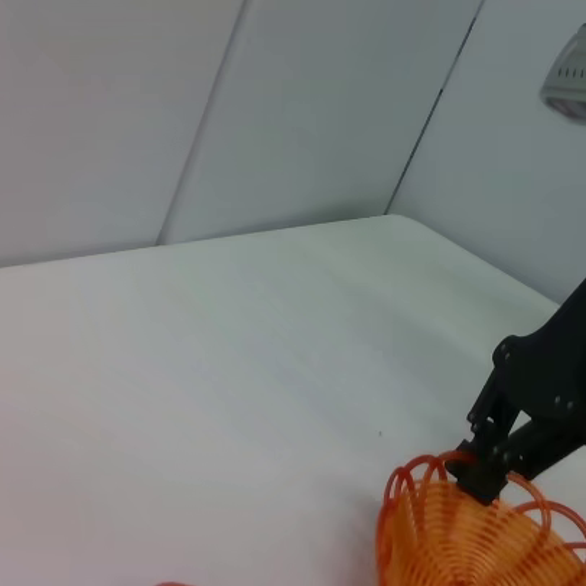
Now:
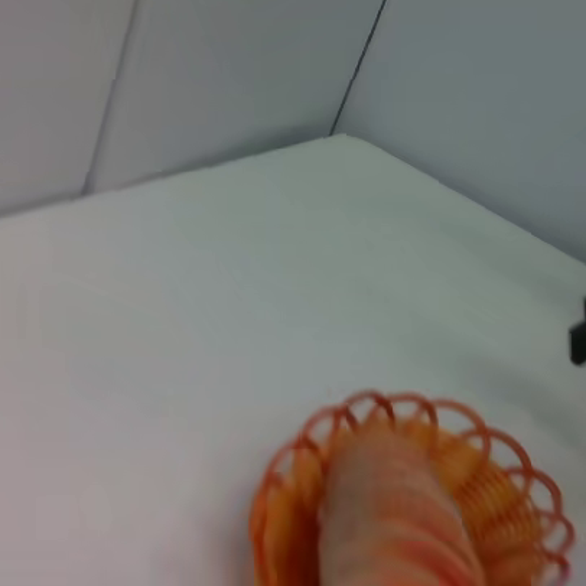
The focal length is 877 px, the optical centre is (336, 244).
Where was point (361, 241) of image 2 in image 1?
[414, 306]
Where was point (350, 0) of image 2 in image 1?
[410, 85]
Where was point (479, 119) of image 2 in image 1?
[531, 201]
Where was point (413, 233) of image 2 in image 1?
[465, 303]
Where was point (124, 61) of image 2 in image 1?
[204, 124]
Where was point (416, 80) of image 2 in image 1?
[470, 163]
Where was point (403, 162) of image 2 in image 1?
[456, 240]
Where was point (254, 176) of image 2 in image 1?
[314, 242]
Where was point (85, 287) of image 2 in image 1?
[158, 324]
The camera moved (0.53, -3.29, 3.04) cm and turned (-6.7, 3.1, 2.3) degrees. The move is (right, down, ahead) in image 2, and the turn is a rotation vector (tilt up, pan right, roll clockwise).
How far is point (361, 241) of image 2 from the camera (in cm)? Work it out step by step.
Match in image 1: (414, 306)
Lens distortion: small
Corrected for the turn = (414, 306) rotated by (6.7, -3.1, -2.3) degrees = (367, 201)
Parallax in y = 201 - 241 = -40 px
Pixels from centre = 201 - 244 = -43 px
Depth = (focal length · move down - pixels from centre · move ahead) / parallax = (877 · (-3.29) - (-43) · 3.04) / (-40) = (-2885.33 - (-130.72)) / (-40) = -2754.61 / (-40) = 68.9 cm
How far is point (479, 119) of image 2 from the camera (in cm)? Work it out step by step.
Match in image 1: (531, 201)
Lens distortion: small
Corrected for the turn = (531, 201) rotated by (6.7, -3.1, -2.3) degrees = (480, 91)
Parallax in y = 91 - 119 = -28 px
Pixels from centre = 91 - 244 = -153 px
Depth = (focal length · move down - pixels from centre · move ahead) / parallax = (877 · (-3.29) - (-153) · 3.04) / (-28) = (-2885.33 - (-465.12)) / (-28) = -2420.21 / (-28) = 86.4 cm
